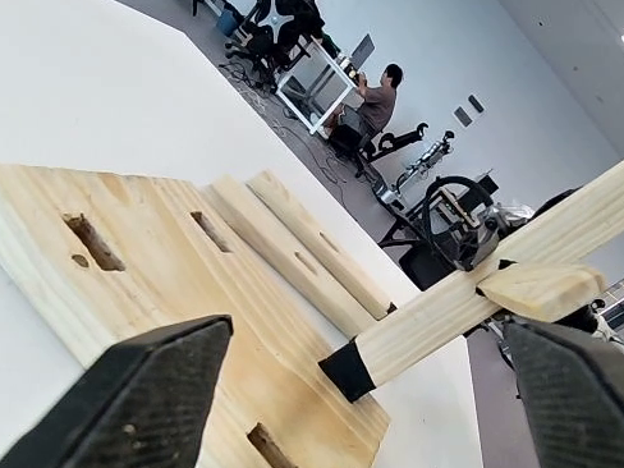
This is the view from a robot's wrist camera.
Q1. Find the depth of the point at 209,171.
A1. 0.404 metres.

Q2. From where the camera stands, is the point at 101,3 or the point at 146,436 closer?
A2. The point at 146,436.

Q3. Figure out whether the point at 377,430 or the point at 290,455 is nearer the camera.
A3. The point at 290,455.

Q4. What's the distance from my viewpoint to the point at 233,368?
A4. 0.203 metres.

Q5. From where this photo was taken, how far away is the point at 64,218?
A5. 0.201 metres.

